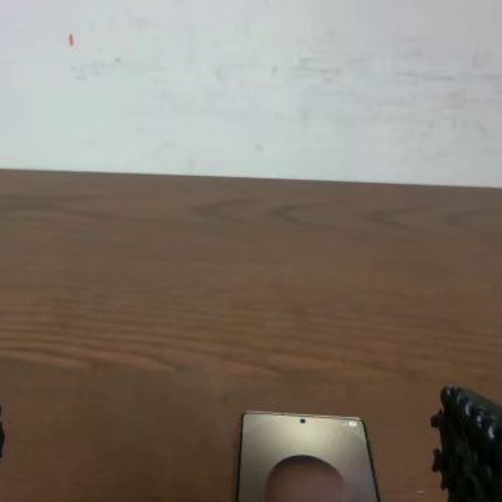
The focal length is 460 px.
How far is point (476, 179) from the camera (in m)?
0.608
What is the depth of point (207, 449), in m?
0.270
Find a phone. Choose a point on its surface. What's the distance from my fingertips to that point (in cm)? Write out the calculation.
Where the fingertips would meet: pixel (223, 411), depth ~ 9.5 cm
Phone: pixel (303, 455), depth ~ 26.0 cm
Ahead = object depth - fingertip depth = 26.0 - 9.5 = 16.5 cm
Right of the fingertips ~ 4.4 cm
Down from the fingertips ~ 8.4 cm
Total distance = sqrt(ahead**2 + right**2 + down**2) = sqrt(16.5**2 + 4.4**2 + 8.4**2) = 19.0 cm
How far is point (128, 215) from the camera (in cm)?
51.1
